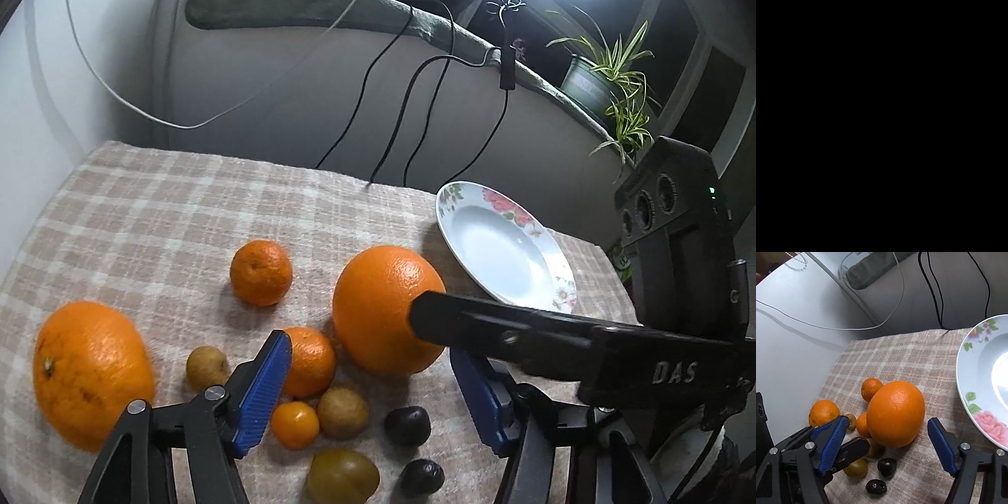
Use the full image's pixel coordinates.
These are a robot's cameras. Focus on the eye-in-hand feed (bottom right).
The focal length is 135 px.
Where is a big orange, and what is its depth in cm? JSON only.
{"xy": [896, 413], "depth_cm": 12.2}
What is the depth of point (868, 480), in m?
0.150
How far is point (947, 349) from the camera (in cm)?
19.1
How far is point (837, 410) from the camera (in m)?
0.243
